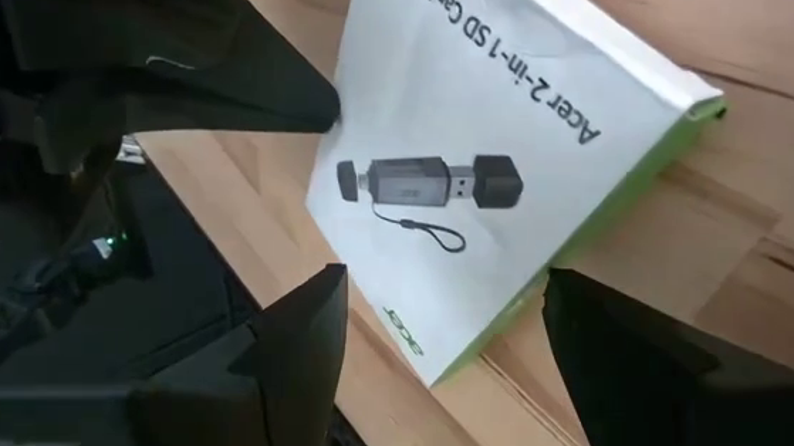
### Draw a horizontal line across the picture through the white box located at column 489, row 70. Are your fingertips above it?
No.

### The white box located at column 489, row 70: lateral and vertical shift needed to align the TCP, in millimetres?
The offset is 7 millimeters right and 48 millimeters up.

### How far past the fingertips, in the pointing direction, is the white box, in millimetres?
6 millimeters ahead.

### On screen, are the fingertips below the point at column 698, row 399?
No.

